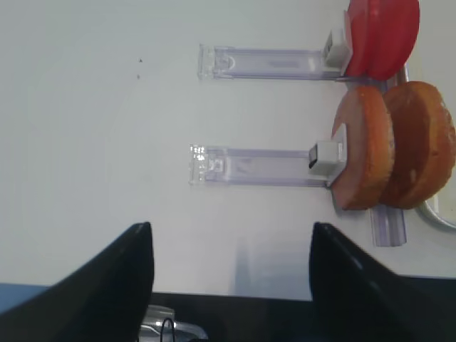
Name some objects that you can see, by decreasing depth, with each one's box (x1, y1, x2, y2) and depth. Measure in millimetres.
1. clear plastic rail: [198, 45, 345, 81], 369 mm
2. clear plastic rail: [190, 145, 406, 247], 328 mm
3. shiny metal object: [418, 198, 456, 229], 303 mm
4. red round toy slice: [345, 0, 380, 76], 301 mm
5. red round toy slice: [367, 0, 420, 81], 293 mm
6. orange round toy bun: [331, 86, 395, 209], 239 mm
7. orange round toy bun: [380, 82, 456, 209], 237 mm

